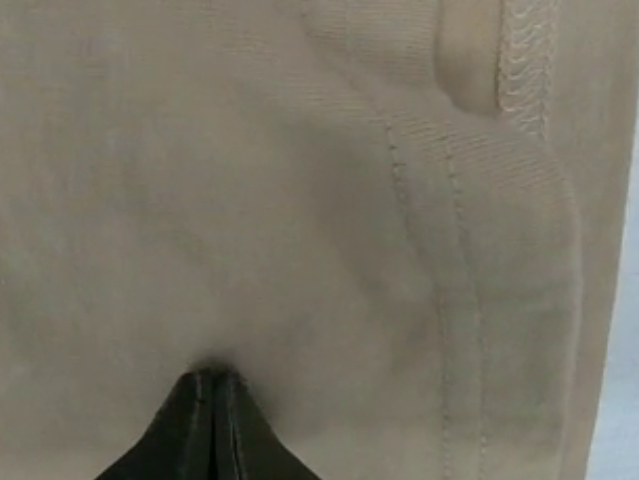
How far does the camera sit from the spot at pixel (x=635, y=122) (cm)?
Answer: 13.7
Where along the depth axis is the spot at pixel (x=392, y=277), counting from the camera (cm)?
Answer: 14.3
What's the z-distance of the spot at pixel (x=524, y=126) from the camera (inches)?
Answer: 5.3
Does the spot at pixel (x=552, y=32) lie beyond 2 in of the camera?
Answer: yes
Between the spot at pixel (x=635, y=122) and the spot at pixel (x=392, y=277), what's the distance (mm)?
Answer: 45
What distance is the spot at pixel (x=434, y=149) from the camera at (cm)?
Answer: 13.3
